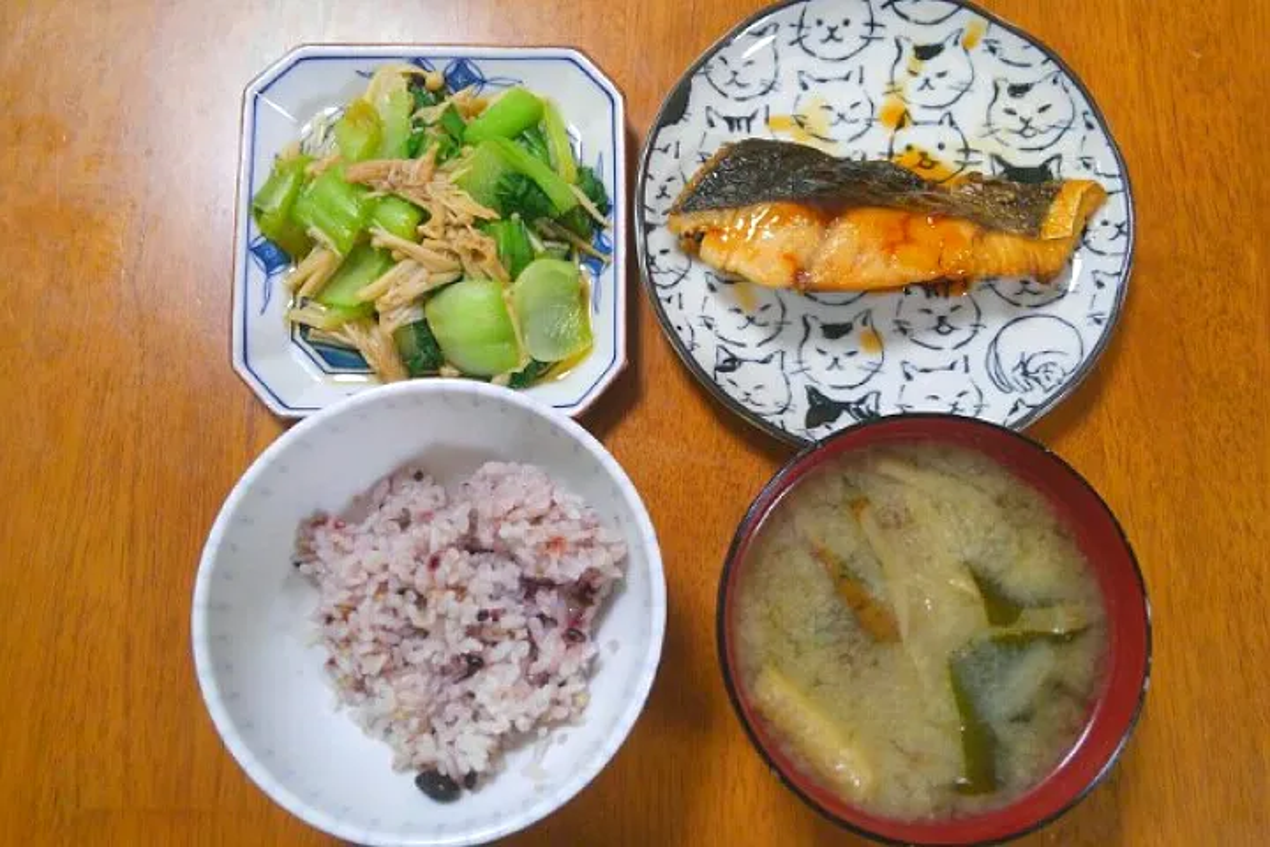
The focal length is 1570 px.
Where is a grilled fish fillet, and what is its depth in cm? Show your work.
Pixel: (870, 221)
Endpoints: (672, 210), (1078, 232)
Size in pixels = sqrt((1078 - 672)**2 + (232 - 210)**2) = 407 px
Actual size ~ 12.8 cm
Depth = focal length * actual size / size in pixels = 1570 * 12.8 / 407 = 49.4 cm
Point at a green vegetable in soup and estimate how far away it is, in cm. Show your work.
Pixel: (972, 738)
Endpoints: (958, 659), (983, 793)
Size in pixels = sqrt((983 - 958)**2 + (793 - 659)**2) = 136 px
Actual size ~ 3.5 cm
Depth = focal length * actual size / size in pixels = 1570 * 3.5 / 136 = 40.4 cm
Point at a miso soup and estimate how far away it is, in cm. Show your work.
Pixel: (919, 630)
Endpoints: (796, 486), (1039, 779)
Size in pixels = sqrt((1039 - 796)**2 + (779 - 486)**2) = 381 px
Actual size ~ 9.9 cm
Depth = focal length * actual size / size in pixels = 1570 * 9.9 / 381 = 40.8 cm
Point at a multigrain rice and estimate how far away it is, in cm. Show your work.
Pixel: (461, 611)
Endpoints: (362, 724), (563, 491)
Size in pixels = sqrt((563 - 362)**2 + (724 - 491)**2) = 308 px
Actual size ~ 8.3 cm
Depth = focal length * actual size / size in pixels = 1570 * 8.3 / 308 = 42.3 cm
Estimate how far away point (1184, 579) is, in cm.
48.4
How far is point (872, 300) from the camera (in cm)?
50.5
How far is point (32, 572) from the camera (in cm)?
48.4
